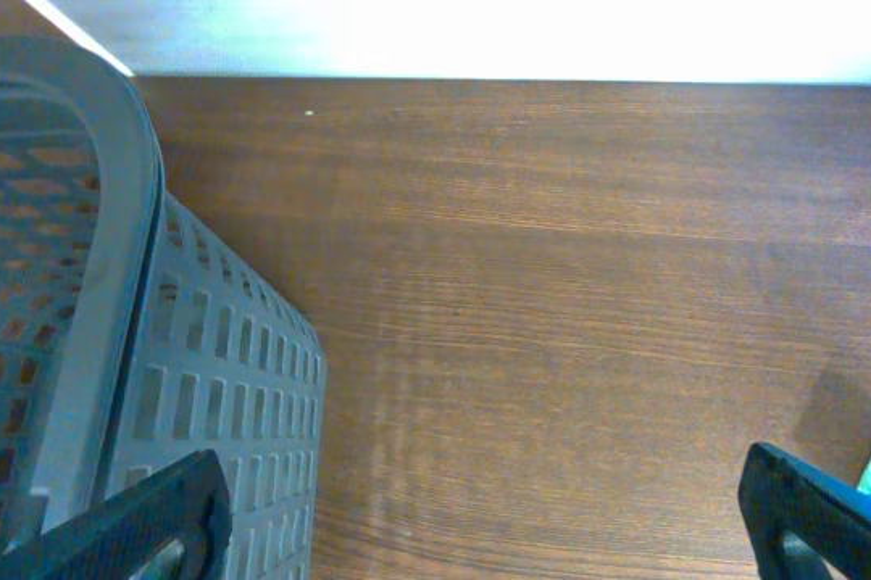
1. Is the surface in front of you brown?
Yes, it is brown.
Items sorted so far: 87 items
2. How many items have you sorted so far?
I have sorted 87 items so far.
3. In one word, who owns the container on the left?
Unknown
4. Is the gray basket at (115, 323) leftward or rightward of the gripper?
Left.
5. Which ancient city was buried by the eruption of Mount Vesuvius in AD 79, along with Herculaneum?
Pompeii was buried along with Herculaneum.
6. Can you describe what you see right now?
I see a gray plastic basket with rectangular holes on the left of a brown wood-grain surface, with my two dark gripper fingers at the lower edges and a pale area along the top.
